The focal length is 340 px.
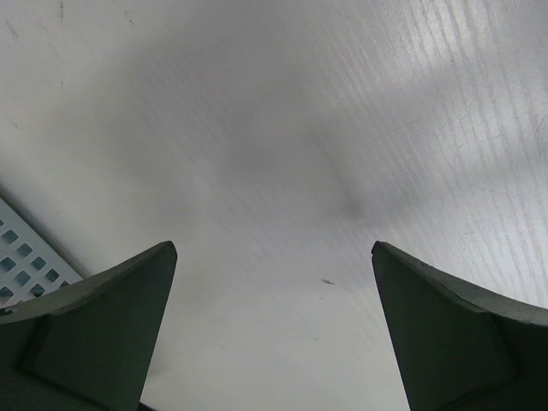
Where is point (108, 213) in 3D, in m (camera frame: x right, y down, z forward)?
(-0.098, 0.002, 0.194)

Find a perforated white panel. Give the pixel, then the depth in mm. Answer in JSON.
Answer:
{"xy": [26, 253], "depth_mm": 192}

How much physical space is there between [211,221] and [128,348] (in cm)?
8.6

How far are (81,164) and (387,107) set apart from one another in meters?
0.16

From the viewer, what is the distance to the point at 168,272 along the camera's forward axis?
0.14m

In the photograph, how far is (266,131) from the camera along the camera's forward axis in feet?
0.48

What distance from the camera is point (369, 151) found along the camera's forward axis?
0.467 ft

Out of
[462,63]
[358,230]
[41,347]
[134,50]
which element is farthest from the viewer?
[358,230]

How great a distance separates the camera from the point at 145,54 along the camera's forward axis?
0.460 feet

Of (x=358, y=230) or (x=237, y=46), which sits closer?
(x=237, y=46)

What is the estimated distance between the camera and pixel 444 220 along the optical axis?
0.499 feet

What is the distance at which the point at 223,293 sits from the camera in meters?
0.21

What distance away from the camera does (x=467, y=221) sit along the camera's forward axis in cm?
15.0

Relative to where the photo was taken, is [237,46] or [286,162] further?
[286,162]

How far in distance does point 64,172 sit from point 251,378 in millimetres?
193

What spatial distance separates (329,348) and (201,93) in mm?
171

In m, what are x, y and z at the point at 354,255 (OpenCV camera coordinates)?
(0.040, 0.023, 0.173)

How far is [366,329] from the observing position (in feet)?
0.66
